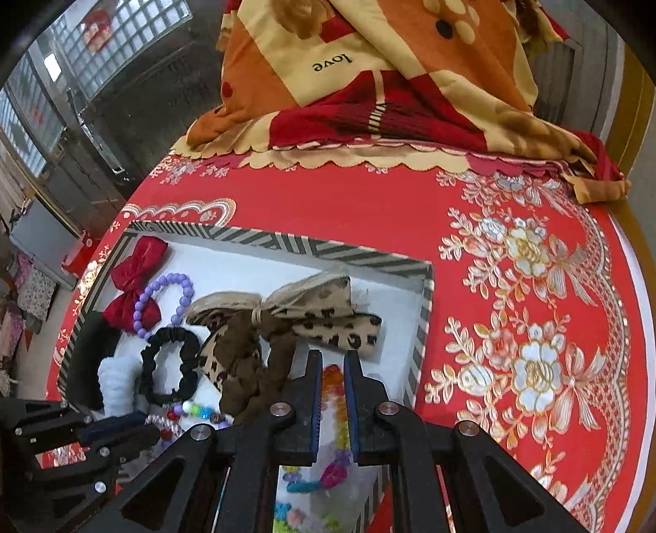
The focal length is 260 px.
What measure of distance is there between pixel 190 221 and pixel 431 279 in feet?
0.878

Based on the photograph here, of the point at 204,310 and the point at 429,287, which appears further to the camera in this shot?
the point at 204,310

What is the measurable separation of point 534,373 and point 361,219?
0.614ft

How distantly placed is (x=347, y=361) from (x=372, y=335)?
41 millimetres

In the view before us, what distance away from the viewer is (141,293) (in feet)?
0.675

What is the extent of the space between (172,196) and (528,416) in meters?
0.465

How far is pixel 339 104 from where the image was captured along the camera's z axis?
1.000 feet

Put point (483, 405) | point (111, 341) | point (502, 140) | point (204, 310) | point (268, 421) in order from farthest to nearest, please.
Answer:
point (502, 140), point (111, 341), point (204, 310), point (483, 405), point (268, 421)

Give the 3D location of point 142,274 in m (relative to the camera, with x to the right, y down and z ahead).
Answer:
(-0.192, 0.003, 0.218)

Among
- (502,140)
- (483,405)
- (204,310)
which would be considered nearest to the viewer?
(483,405)

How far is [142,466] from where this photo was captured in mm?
118

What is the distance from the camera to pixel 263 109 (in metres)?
0.332

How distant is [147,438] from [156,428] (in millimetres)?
11

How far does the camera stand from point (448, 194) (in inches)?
8.82

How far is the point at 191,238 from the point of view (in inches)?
8.86

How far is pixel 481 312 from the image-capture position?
0.158 m

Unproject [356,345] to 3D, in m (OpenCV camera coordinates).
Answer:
(0.017, 0.045, 0.141)

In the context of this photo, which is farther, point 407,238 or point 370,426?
point 407,238

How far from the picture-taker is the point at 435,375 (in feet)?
0.465

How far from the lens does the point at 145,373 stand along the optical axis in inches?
6.05

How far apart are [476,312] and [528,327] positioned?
0.151ft

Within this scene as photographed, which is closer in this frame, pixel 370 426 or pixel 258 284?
pixel 370 426

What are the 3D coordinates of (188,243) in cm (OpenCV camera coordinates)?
(-14.5, -2.6, 24.0)
